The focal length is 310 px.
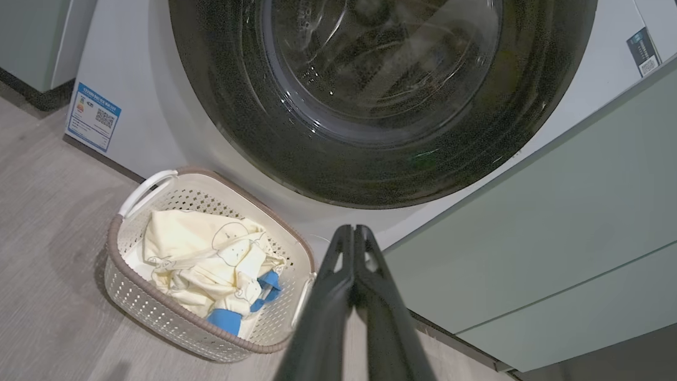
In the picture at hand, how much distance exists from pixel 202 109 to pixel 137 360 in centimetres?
37.0

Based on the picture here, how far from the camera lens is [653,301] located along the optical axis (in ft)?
2.174

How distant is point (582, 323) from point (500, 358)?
0.297 m

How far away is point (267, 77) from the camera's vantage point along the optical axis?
42.2cm

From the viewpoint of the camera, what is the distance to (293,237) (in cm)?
56.9

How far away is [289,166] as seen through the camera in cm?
47.2

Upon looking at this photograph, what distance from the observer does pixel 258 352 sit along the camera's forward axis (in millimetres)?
417

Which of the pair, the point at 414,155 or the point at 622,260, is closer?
the point at 414,155

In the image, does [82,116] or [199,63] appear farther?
[82,116]

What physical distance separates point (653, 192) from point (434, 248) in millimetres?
384

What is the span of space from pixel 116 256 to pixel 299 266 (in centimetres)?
27.8

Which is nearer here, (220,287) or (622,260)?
(220,287)

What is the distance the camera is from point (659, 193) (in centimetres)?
47.1

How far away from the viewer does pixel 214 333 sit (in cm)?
39.9

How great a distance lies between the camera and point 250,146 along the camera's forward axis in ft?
1.478

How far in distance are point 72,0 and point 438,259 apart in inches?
28.38

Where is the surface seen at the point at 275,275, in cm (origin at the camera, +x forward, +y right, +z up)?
(56.5, -11.4, -15.6)

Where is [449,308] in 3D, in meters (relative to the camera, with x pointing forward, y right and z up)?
(0.770, 0.282, -0.303)

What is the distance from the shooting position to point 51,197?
48.4cm

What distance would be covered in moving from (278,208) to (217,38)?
0.305 meters

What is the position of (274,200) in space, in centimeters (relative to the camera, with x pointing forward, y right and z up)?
(56.9, -11.7, -1.9)
